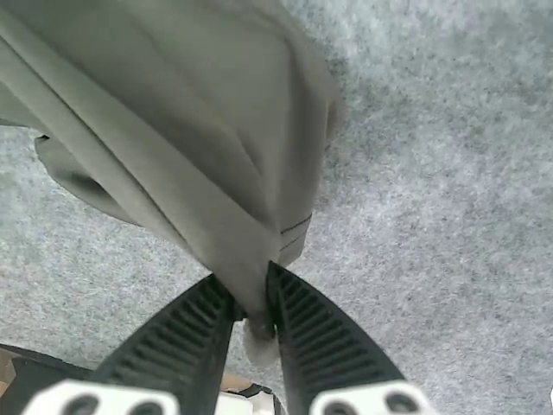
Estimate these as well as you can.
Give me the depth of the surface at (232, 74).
Depth: 156 millimeters.
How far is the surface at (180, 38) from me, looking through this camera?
151 millimeters from the camera.
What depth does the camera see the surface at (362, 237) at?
The depth is 214 millimeters.
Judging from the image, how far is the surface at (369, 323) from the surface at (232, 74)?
roughly 170 millimeters
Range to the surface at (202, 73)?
154 millimeters.
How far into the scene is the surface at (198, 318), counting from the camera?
Roughly 102 millimeters from the viewpoint.
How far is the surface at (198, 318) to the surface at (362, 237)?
roughly 130 millimeters
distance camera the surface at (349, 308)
I'd say 238 millimeters.
